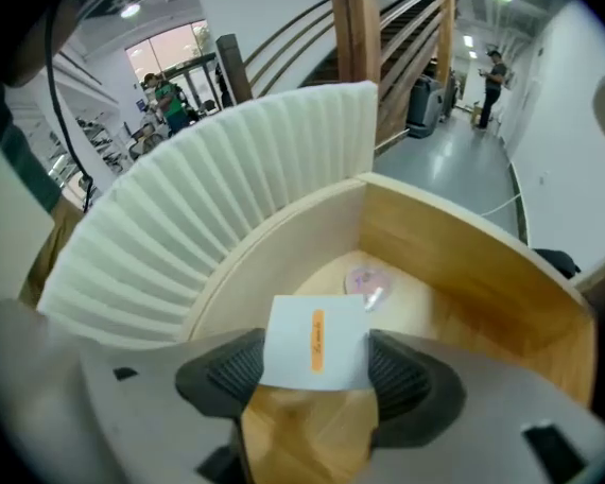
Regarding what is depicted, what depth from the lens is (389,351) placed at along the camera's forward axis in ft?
0.205

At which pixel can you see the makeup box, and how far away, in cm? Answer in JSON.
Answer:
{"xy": [320, 341], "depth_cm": 9.1}

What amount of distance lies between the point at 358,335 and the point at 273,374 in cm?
5.9

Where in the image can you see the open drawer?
[476, 284]

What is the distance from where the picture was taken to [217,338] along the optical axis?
0.075 meters

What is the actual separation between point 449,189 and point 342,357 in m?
1.522

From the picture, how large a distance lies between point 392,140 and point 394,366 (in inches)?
73.29

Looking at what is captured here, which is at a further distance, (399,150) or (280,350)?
(399,150)

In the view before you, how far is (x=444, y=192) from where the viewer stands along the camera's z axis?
94.9 centimetres

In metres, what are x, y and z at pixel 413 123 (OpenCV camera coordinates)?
(1.237, -1.391, 1.368)

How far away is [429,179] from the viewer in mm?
1049

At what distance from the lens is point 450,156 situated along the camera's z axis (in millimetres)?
1208

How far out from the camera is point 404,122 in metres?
1.314

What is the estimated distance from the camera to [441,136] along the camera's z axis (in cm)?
148.0

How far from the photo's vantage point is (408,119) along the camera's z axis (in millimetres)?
1362

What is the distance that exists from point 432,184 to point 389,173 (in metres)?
0.368

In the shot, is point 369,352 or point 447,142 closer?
point 369,352

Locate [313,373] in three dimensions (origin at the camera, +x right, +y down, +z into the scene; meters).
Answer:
(0.005, 0.079, 0.080)

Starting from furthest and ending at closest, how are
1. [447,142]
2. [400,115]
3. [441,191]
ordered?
[447,142] > [400,115] > [441,191]
